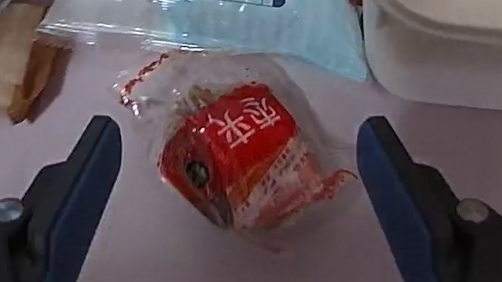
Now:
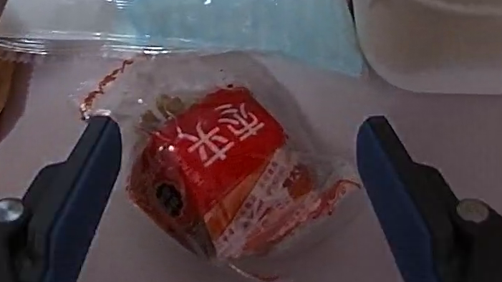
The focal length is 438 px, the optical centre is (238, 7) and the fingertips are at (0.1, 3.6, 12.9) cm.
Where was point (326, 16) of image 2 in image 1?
[339, 29]
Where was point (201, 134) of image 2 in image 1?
[228, 120]
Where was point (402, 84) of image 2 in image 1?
[400, 92]
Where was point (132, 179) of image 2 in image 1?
[164, 156]
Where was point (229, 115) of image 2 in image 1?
[252, 107]
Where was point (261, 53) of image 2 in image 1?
[282, 56]
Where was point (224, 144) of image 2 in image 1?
[247, 130]
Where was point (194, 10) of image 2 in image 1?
[228, 16]
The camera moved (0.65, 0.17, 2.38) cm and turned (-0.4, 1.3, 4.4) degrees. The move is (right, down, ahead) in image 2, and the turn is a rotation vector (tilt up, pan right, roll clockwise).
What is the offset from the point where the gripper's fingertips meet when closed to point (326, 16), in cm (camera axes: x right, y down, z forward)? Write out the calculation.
Same point in image 1: (339, 29)
Lens distortion: small
With the camera's turn undone = (339, 29) rotated by (0.4, -1.3, -4.4) degrees = (330, 18)
Disparity in x = 330 − 326 = 4 px, too small to triangulate
Depth ≈ 12.5 cm
Right of the camera = (x − centre x) × depth / focal length = (326 − 238) × 12.5 / 438 = 2.5 cm
Down from the camera = (y − centre y) × depth / focal length = (16 − 7) × 12.5 / 438 = 0.3 cm
Offset = (right, down, depth) − fingertips = (2.5, 0.3, 12.5) − (0.1, 3.6, 12.9) = (2.4, -3.3, -0.4) cm
Would the fingertips close on that exact spot? no
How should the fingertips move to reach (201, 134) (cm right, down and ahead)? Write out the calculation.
Same point in image 1: (228, 120)
Lens distortion: small
With the camera's turn undone = (228, 120) rotated by (0.4, -1.3, -4.4) degrees = (227, 118)
Disparity in x = 227 − 201 = 26 px
Pixels from centre = 227 − 238 = -11 px
Depth = (focal length × move right − pixels from centre × move ahead) / disparity = (438 × 0.65 − (-11) × 2.38) / 26 = (284.7 − (-26.18)) / 26 = 310.88 / 26 = 12.0 cm
Right of the camera = (x − centre x) × depth / focal length = (201 − 238) × 12.0 / 438 = -1.0 cm
Down from the camera = (y − centre y) × depth / focal length = (134 − 7) × 12.0 / 438 = 3.5 cm
Offset = (right, down, depth) − fingertips = (-1.0, 3.5, 12.0) − (0.1, 3.6, 12.9) = (-1.1, -0.1, -0.9) cm
Would the fingertips close on that exact spot? yes
